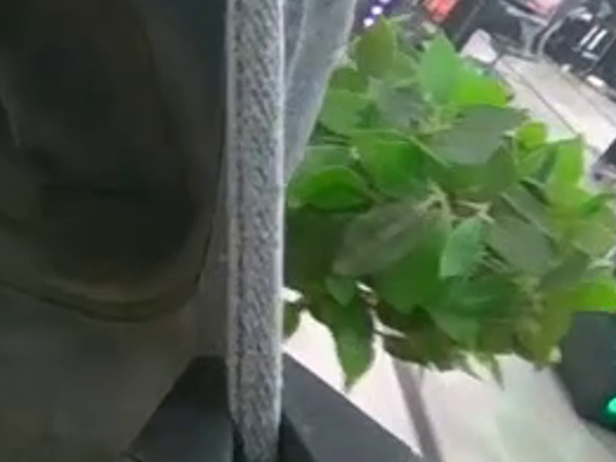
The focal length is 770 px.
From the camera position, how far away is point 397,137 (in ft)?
1.163

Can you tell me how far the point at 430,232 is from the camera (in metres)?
0.341

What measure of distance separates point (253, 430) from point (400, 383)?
2.851 meters

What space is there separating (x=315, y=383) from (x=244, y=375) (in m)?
0.011

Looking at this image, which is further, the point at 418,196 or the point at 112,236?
the point at 418,196

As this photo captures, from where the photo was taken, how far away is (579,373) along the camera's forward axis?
354.2cm

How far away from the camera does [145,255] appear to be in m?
0.124

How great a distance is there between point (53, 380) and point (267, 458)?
0.222 ft

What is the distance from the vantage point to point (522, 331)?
39.2cm

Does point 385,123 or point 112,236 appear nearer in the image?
point 112,236

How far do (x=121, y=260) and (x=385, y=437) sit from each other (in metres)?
0.061

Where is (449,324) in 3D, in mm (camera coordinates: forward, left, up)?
(370, -63, -43)

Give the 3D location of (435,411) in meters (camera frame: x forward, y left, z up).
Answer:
(2.844, -0.439, -0.646)

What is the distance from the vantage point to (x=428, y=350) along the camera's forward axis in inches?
15.46

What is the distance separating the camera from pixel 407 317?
369mm

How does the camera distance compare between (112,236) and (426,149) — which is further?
(426,149)

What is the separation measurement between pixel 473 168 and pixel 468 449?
2560 mm

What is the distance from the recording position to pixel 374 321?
15.07 inches

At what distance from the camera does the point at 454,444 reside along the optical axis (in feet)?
8.969

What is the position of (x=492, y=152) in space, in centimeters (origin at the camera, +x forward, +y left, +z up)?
(37.4, -8.1, 3.5)
